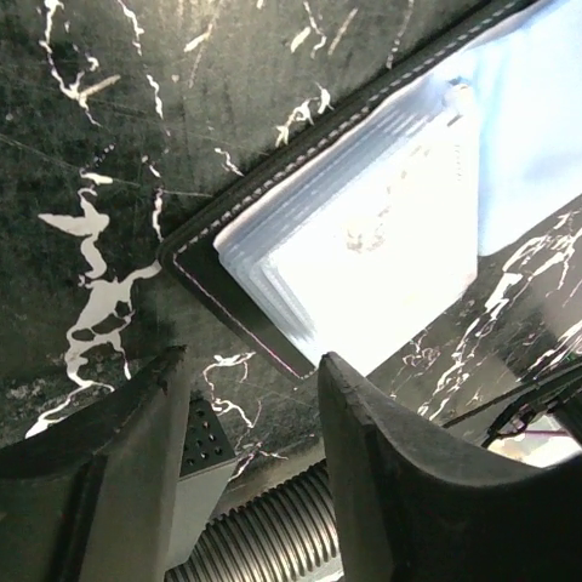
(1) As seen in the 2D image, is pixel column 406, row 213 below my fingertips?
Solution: No.
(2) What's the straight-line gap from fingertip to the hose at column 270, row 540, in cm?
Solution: 15 centimetres.
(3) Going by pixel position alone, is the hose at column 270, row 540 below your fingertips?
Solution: Yes.
